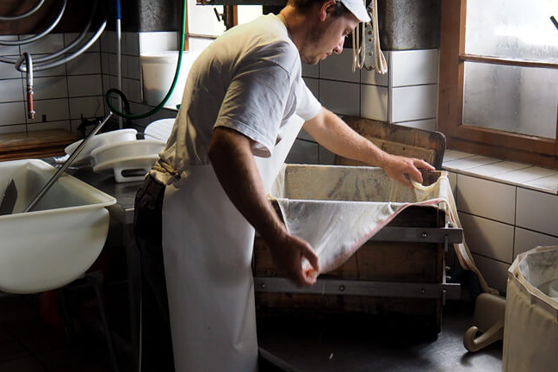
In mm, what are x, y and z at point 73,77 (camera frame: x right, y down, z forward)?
(-1141, -605, 4805)

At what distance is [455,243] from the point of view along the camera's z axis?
7.15 feet

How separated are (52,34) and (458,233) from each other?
10.6ft

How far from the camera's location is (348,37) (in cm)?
304

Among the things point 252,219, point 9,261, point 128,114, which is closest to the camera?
point 252,219

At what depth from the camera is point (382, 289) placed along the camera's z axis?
2184 millimetres

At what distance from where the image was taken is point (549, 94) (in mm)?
2680

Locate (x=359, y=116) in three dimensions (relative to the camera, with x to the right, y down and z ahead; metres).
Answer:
(0.29, -0.25, 3.03)

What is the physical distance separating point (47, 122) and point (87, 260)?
206 cm

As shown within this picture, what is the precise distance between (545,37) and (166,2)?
2.40m

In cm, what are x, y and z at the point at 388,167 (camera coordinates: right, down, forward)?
(32, -5, 244)

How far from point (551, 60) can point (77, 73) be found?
2.94 m

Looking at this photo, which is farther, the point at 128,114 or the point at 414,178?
the point at 128,114

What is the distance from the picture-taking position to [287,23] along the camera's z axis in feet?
7.00

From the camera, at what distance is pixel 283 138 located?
2.32 m

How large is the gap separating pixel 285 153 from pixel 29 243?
96 centimetres

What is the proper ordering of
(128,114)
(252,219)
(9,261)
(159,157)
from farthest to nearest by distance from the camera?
(128,114) > (9,261) > (159,157) > (252,219)

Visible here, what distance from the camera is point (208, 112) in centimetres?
210

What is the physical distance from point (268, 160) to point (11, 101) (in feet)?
9.20

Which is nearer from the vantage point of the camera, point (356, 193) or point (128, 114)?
point (356, 193)

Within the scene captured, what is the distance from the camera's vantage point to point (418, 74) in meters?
2.97

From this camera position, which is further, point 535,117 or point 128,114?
point 128,114

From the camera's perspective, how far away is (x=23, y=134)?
462 centimetres
